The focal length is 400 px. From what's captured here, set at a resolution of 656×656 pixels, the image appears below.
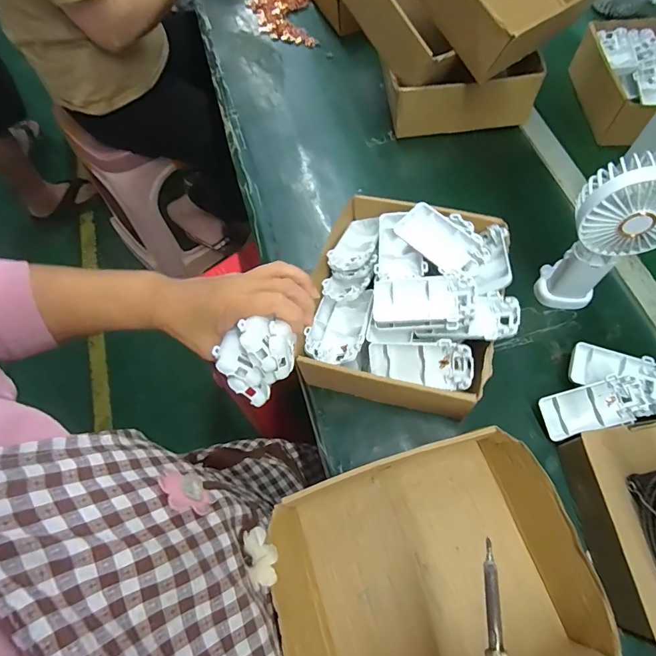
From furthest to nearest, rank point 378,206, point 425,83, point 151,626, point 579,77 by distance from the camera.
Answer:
point 579,77
point 425,83
point 378,206
point 151,626

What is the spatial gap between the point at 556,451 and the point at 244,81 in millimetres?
682

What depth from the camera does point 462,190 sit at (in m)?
0.62

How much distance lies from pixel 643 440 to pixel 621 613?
0.475 ft

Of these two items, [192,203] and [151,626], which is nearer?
[151,626]

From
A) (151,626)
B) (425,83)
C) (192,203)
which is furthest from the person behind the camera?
(192,203)

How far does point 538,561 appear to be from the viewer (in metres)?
0.32

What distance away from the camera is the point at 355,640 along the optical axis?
32.7cm

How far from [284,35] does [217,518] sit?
0.75 meters

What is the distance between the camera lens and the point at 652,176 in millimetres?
288

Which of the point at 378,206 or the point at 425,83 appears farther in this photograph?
the point at 425,83

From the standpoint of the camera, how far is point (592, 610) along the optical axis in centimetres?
27.2

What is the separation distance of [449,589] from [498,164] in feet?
1.84

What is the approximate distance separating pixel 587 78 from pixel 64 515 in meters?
0.81

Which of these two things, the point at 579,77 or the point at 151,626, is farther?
the point at 579,77

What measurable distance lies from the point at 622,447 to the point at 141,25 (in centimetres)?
101.8

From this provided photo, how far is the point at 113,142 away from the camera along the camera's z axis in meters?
0.97

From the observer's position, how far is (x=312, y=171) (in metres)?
0.57

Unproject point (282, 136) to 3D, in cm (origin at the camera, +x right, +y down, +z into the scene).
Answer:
(-6.1, -27.1, 60.5)

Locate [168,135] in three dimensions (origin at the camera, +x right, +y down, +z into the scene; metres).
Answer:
(-0.350, -0.427, 0.976)

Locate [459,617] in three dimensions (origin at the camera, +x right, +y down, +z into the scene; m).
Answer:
(0.112, 0.244, 0.316)

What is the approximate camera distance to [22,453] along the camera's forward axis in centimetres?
22.3

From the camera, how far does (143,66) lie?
2.905 ft
